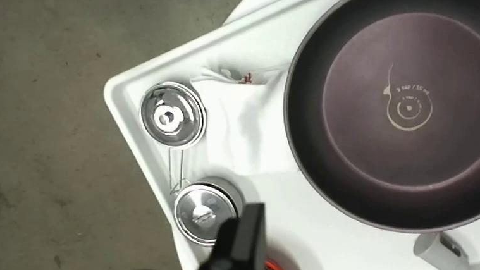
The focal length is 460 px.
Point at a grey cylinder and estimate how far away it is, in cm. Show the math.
Location: (443, 252)
Edges: (434, 267), (452, 239)
Size in the image = √((452 − 434)² + (267 − 239)²) = 33 px
True size ≈ 4.7 cm
Distance from the camera = focal length × true size / size in the image = 460 × 4.7 / 33 = 65.5 cm
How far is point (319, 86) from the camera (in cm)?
60.5
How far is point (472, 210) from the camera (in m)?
0.57
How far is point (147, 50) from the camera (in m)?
1.50
